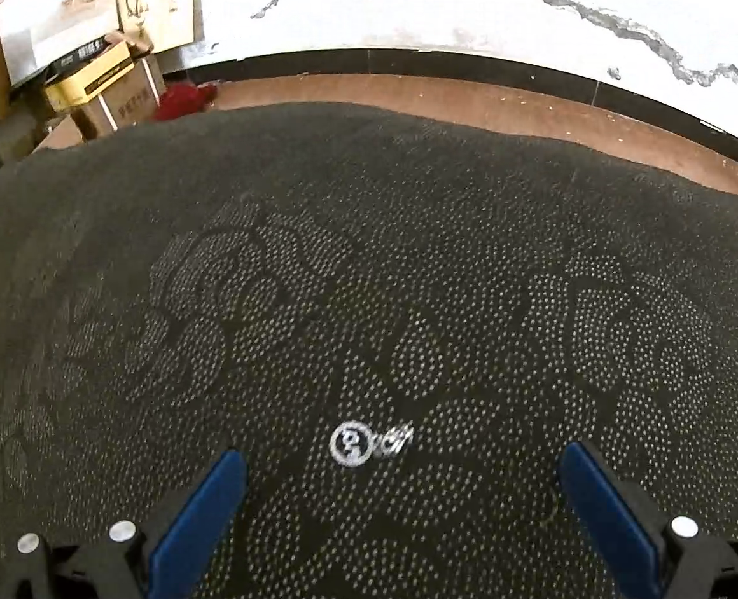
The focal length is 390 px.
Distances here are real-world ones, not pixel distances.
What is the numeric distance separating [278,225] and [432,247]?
69 mm

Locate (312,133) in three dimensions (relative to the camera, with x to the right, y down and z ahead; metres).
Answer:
(-0.035, -0.098, 0.214)

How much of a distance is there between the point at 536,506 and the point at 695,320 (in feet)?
0.36

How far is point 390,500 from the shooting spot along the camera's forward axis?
0.336 ft

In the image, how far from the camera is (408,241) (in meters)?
0.16

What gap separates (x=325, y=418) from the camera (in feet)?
0.39

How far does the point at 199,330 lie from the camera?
14.2 cm

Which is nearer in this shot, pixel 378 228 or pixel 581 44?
pixel 378 228

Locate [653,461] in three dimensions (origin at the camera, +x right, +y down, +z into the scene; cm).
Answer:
(9.5, 5.3, 9.7)

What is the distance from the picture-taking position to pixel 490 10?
945 millimetres

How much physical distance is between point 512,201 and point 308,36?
4.497 ft

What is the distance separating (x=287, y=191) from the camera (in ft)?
0.60

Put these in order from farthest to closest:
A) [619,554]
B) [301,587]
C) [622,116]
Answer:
[622,116] > [301,587] > [619,554]

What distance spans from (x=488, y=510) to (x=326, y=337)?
78mm

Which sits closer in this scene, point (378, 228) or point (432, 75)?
point (378, 228)

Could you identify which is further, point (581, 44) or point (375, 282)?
point (581, 44)

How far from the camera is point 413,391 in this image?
0.12 m

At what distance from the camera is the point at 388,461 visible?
0.11 m

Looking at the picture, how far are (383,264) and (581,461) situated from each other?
3.92 inches

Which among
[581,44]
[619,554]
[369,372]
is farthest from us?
[581,44]

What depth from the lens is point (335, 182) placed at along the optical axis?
0.18 meters

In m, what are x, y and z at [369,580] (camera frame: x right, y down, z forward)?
(-0.002, 0.078, 0.089)

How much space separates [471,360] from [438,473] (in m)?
0.04
